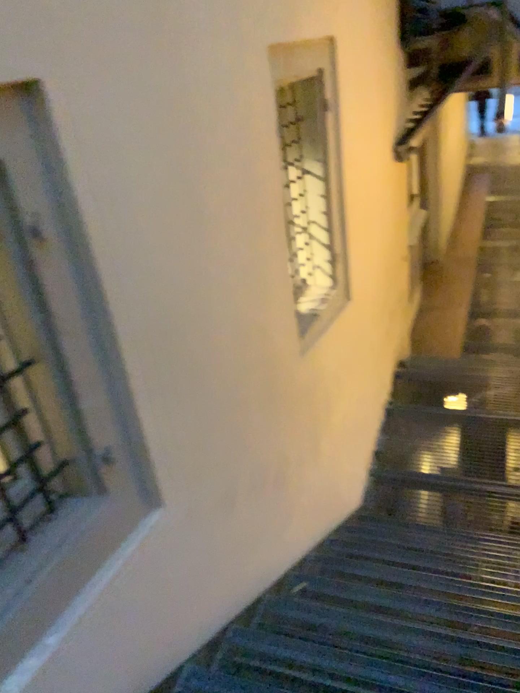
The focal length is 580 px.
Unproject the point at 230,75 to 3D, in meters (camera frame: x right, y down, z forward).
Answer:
(-0.11, -0.99, 2.17)

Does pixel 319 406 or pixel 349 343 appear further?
pixel 349 343

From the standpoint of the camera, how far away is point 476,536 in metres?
3.60

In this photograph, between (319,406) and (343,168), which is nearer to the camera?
(319,406)

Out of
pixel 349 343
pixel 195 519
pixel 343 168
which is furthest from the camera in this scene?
pixel 349 343

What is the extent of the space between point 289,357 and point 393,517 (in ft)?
5.38

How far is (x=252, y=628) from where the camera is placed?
2254mm

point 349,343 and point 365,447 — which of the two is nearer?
point 349,343

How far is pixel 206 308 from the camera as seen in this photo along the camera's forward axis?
212cm

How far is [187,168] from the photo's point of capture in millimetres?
1928

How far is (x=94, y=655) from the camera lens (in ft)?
5.21

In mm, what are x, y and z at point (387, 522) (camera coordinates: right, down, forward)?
(841, 1201, 3801)

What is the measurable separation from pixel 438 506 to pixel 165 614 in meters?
2.67

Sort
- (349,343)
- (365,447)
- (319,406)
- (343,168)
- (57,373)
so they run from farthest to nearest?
(365,447) > (349,343) > (343,168) > (319,406) > (57,373)

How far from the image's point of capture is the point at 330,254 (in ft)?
12.4

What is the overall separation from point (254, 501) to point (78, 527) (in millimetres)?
1150

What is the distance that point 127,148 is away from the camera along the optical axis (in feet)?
5.36

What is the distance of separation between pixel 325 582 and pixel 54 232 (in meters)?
2.19

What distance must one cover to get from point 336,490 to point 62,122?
3090mm

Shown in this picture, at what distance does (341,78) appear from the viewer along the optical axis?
11.6 feet

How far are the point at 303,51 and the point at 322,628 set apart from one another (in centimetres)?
265

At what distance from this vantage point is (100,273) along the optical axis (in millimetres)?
1596

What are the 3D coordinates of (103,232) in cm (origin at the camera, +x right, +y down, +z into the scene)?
(-42, -29, 158)
